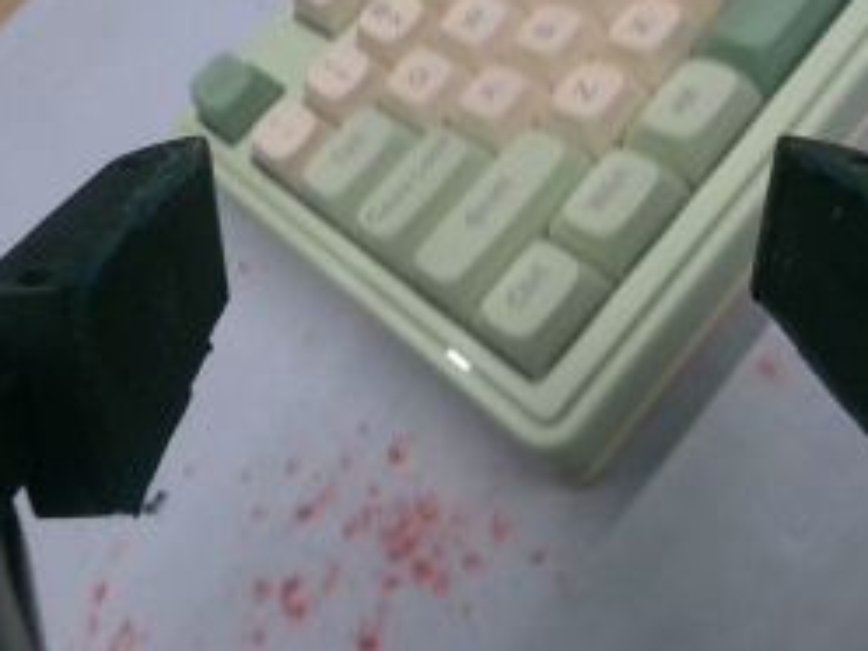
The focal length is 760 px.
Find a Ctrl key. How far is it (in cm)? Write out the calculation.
Position in the image: (540, 302)
Edges: (501, 353), (575, 260)
Size in the image = sqrt((575 - 501)^2 + (353 - 260)^2) = 119 px
True size: about 2.1 cm
Depth = focal length * true size / size in the image = 760 * 2.1 / 119 = 13.4 cm
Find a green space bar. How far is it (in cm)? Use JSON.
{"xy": [789, 1], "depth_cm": 14.7}
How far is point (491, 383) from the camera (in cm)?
13.8
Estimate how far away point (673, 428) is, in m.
0.142
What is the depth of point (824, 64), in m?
0.144
